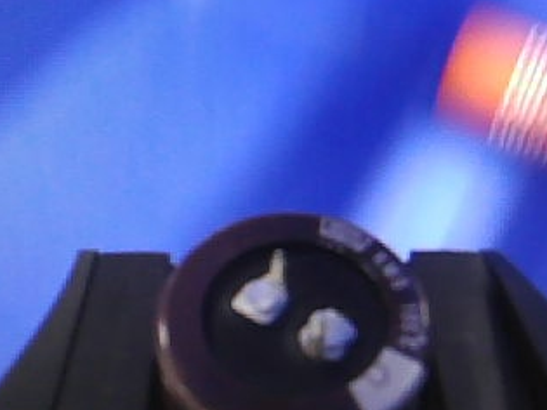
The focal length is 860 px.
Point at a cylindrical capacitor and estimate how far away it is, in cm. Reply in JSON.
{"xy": [294, 318], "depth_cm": 8.7}
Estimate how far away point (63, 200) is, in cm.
36.0
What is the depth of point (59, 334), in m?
0.091
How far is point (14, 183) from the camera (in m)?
0.363
